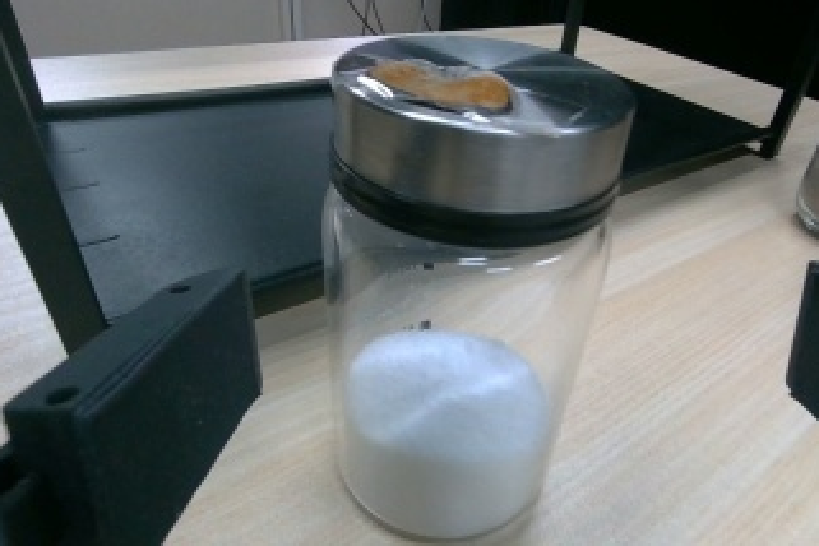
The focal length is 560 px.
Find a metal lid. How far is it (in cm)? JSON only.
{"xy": [468, 151], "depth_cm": 8.2}
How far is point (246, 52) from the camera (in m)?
0.477
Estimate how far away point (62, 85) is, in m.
0.366
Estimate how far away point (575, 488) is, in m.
0.150
